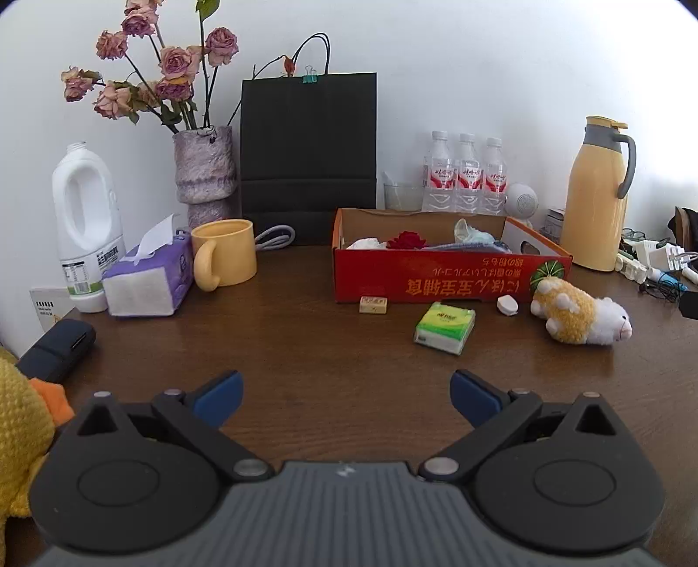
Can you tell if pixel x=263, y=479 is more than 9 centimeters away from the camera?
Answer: no
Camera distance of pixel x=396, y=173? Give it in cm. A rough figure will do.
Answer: 68 centimeters
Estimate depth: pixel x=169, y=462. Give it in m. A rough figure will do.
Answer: 0.05 meters
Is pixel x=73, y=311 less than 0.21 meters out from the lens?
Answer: no
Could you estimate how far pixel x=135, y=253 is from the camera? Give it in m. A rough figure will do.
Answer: 0.37 meters
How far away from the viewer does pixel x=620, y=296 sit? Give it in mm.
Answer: 423 millimeters
